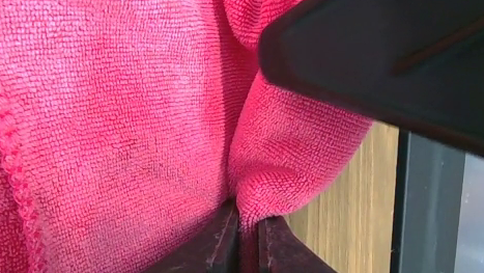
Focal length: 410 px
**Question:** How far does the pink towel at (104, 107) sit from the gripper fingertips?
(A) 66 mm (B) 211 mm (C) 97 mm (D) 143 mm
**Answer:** A

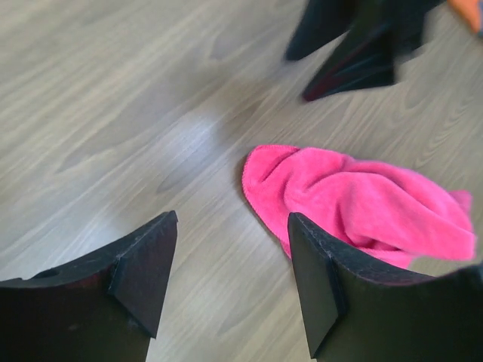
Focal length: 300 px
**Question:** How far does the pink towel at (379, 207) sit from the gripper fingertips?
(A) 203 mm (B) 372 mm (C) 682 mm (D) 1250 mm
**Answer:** A

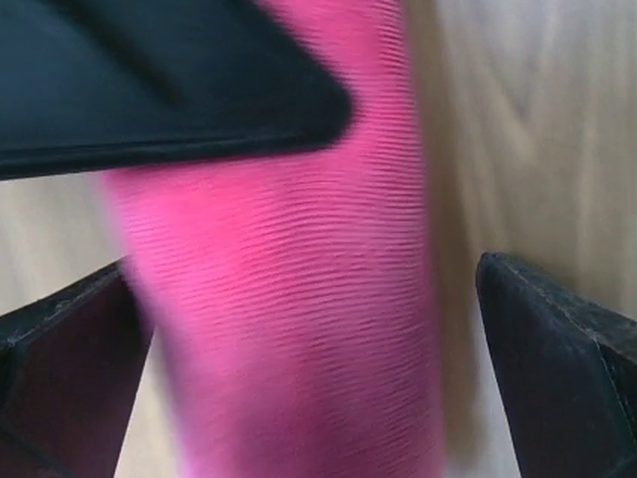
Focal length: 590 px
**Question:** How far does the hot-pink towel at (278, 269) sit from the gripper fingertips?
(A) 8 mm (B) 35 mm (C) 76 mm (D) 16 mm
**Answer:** B

